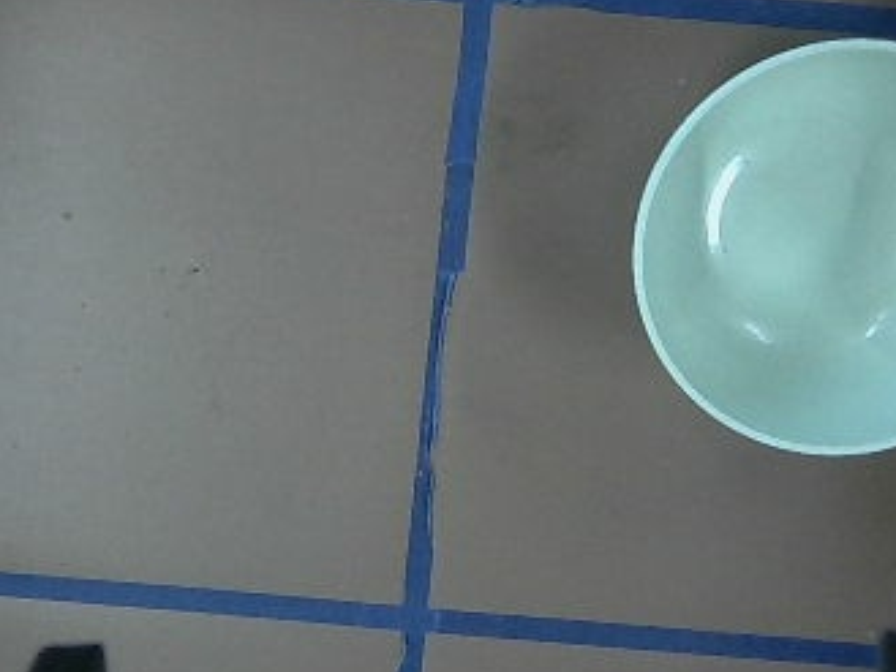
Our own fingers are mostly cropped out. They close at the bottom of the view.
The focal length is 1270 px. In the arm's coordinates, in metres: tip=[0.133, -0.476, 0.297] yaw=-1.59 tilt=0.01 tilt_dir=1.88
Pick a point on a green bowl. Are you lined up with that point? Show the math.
Green bowl: pixel (851, 216)
Where the gripper would land: (438, 270)
Gap right in the image ≈ 0.147 m
Gap up in the image ≈ 0.018 m
Image right, in the arm's axes = (cos(yaw), sin(yaw)) = (cos(-1.59), sin(-1.59)) = (-0.019, -1.000)
Image up, in the arm's axes = (-sin(yaw), cos(yaw)) = (1.000, -0.019)
Move = gap right * image right + gap up * image up = 0.147 * (-0.019, -1.000) + 0.018 * (1.000, -0.019) = (0.015, -0.147) m
New position = tip + move = (0.133, -0.476) + (0.015, -0.147) = (0.148, -0.623) m
Length of the move = sqrt(0.015^2 + (-0.147)^2) = 0.148 m
Lined up (within 0.02 m)? 0.148 >= 0.02, so no
